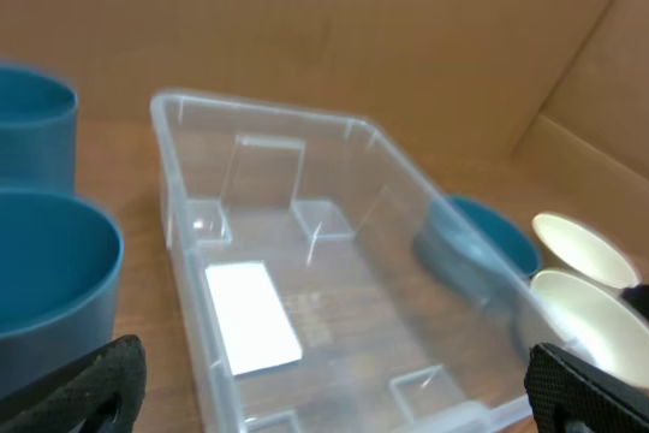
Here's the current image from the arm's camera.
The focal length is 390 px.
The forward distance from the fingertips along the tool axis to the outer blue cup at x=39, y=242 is 109 mm.
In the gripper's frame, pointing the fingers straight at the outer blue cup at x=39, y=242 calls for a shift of 160 mm to the left and 31 mm down.
